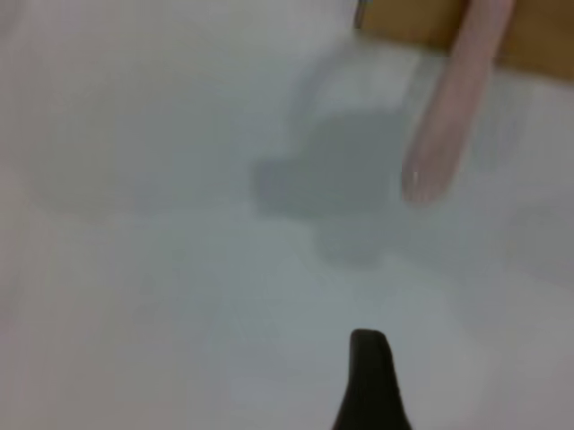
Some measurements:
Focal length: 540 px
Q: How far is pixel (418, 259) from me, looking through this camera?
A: Approximately 21 cm.
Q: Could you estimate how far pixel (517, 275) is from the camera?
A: I'd say 21 cm.
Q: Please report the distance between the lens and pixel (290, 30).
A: Roughly 18 cm.
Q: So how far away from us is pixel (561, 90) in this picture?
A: 18 cm.
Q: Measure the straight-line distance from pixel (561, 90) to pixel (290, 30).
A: They're about 9 cm apart.
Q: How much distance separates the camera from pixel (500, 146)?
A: Close to 19 cm.
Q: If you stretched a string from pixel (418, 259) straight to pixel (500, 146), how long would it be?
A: About 5 cm, straight-line.
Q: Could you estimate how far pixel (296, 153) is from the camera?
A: Approximately 20 cm.
